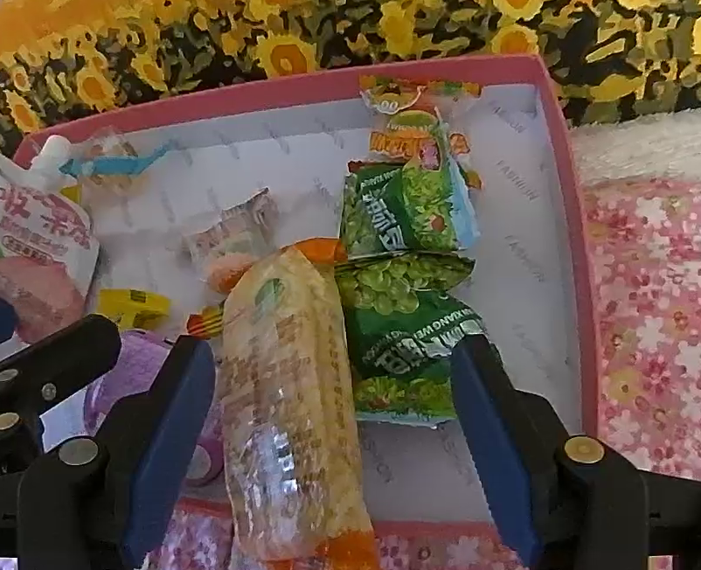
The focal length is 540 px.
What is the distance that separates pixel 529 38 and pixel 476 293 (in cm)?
10.9

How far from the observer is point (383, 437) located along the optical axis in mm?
176

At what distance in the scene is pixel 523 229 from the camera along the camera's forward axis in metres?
0.193

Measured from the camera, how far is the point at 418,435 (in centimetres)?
17.3

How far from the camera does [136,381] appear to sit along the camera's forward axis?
6.90 inches

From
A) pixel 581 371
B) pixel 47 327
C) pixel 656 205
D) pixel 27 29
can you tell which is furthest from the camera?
pixel 27 29

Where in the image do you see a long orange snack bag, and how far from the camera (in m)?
(294,406), 0.132 m

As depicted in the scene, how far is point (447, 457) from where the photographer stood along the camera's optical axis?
0.168m

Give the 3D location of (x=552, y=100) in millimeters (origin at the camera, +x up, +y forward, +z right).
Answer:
(66, 181, 76)

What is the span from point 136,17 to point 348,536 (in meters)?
0.229

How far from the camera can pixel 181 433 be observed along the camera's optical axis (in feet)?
0.316

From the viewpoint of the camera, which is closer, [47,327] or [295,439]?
[295,439]

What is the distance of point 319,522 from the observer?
0.118 meters

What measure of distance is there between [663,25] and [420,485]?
205 mm

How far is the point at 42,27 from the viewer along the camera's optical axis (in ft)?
0.724

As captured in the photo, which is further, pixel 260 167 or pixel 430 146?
pixel 260 167

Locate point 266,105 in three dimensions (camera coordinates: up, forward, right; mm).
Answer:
(81, 233, -39)

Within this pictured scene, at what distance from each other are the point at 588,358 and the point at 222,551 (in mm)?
137
